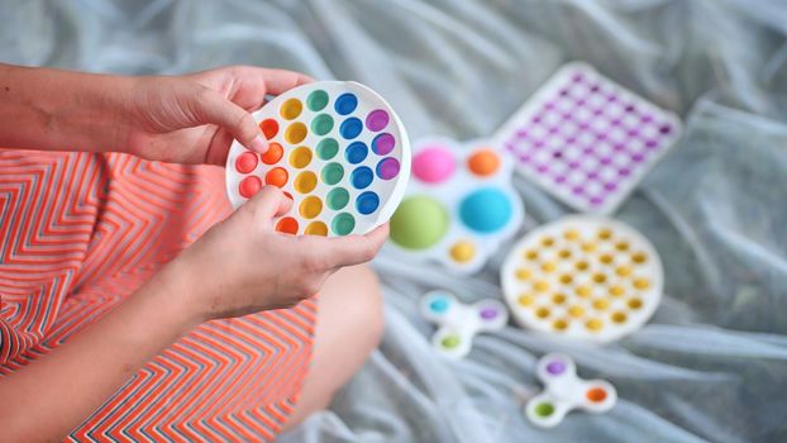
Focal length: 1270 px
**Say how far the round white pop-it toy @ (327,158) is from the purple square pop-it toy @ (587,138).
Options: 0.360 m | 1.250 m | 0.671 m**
0.360 m

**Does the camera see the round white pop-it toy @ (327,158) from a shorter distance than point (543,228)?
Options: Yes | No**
Yes

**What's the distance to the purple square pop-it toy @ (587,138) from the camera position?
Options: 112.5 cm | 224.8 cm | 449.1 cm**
112.5 cm

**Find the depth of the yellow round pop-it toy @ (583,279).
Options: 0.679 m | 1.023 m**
1.023 m

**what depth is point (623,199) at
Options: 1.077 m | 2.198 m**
1.077 m

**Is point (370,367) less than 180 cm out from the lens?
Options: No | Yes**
Yes

